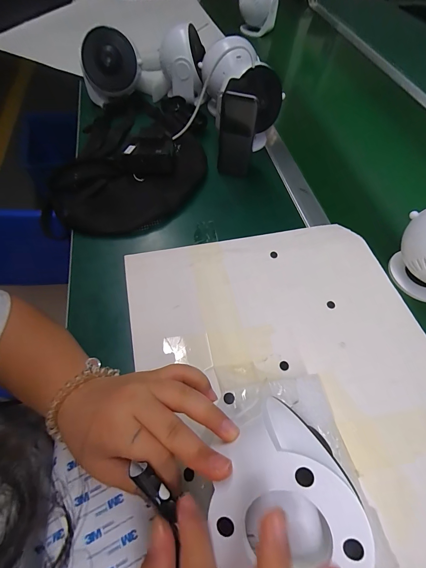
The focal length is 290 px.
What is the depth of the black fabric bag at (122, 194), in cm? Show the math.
Edges: (46, 207), (207, 172)
Physical size ~ 25.3 cm
Size in pixels = sqrt((207 - 46)**2 + (207 - 172)**2) = 165 px
Distance from the camera = focal length * physical size / size in pixels = 290 * 25.3 / 165 = 44.5 cm
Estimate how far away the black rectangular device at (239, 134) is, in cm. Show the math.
Edges: (240, 93), (230, 176)
Physical size ~ 13.0 cm
Size in pixels = sqrt((240 - 230)**2 + (176 - 93)**2) = 84 px
Distance from the camera = focal length * physical size / size in pixels = 290 * 13.0 / 84 = 44.9 cm
